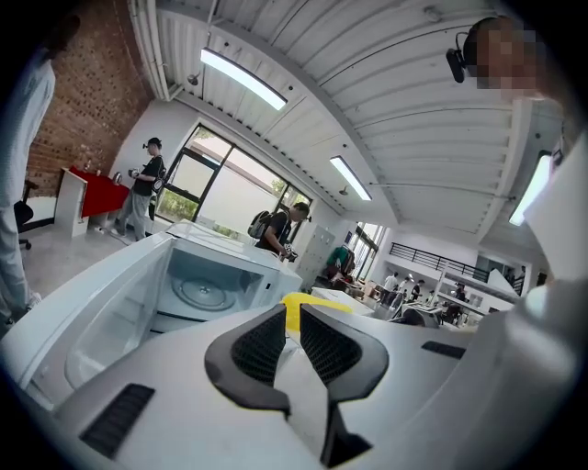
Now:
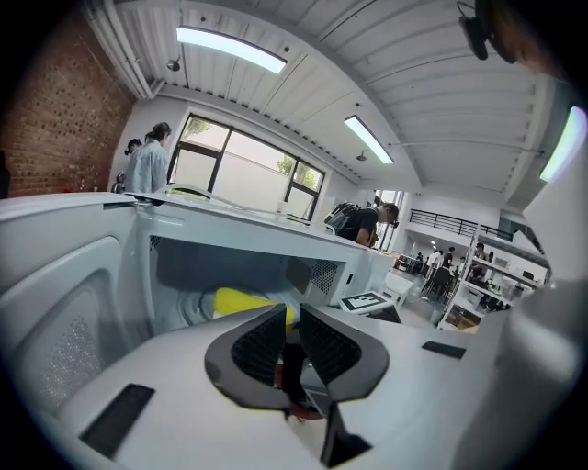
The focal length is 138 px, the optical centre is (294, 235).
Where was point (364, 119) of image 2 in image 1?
[347, 160]
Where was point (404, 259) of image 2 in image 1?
[380, 289]
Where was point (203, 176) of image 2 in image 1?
[199, 184]
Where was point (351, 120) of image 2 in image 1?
[336, 160]
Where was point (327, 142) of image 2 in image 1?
[316, 173]
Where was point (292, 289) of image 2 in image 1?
[240, 290]
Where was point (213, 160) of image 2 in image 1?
[211, 171]
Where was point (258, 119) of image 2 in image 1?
[258, 143]
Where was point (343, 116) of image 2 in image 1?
[329, 154]
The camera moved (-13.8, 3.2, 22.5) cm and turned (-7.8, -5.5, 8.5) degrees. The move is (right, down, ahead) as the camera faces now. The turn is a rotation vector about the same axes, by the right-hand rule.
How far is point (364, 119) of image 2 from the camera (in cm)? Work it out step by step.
In image 1: (347, 160)
Lens distortion: too large to triangulate
Depth by eye ≈ 166.3 cm
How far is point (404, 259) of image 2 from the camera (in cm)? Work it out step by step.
In image 1: (380, 289)
Lens distortion: too large to triangulate
Depth by eye ≈ 558.9 cm
